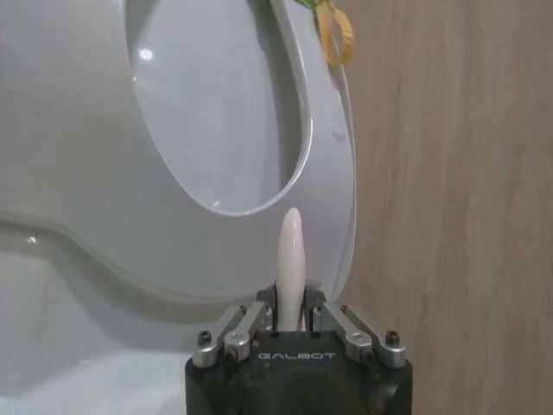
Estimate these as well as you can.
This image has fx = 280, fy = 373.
Input: Does the point at x=251, y=100 lie farther from the camera than the point at x=475, y=110? (yes/no)
Output: no
Input: Need depth of the point at x=122, y=98 from the camera.
Output: 7.1 in
Input: Let me know the depth of the point at x=3, y=200.
Output: 6.9 in
Input: Could you work out the distance between the point at x=511, y=148 and the point at x=404, y=17?
Output: 15.1 in
Input: Could you estimate how far the point at x=404, y=17 is from the camera?
Output: 28.4 in
Input: Checking: how far is the point at x=511, y=148 from my camera right now?
Output: 19.4 in
Input: Quick one: depth of the point at x=214, y=129?
Output: 12.3 in
